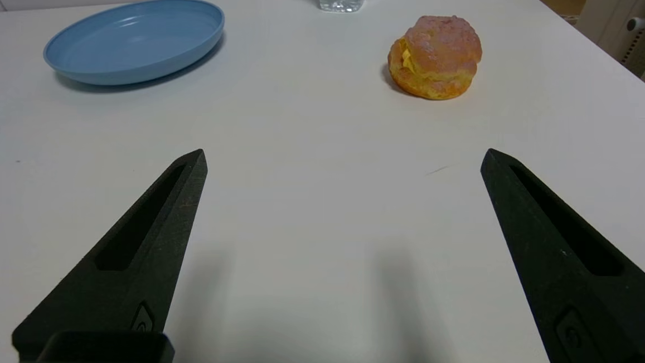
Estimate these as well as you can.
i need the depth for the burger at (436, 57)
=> 30.0 cm
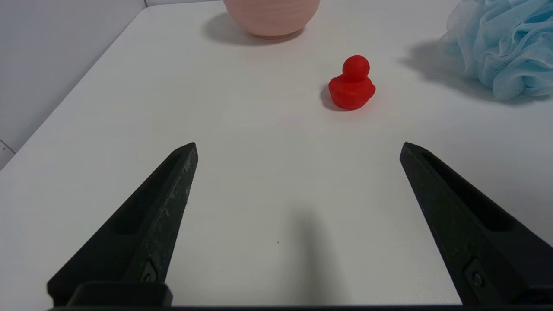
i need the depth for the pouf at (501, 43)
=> 25.0 cm
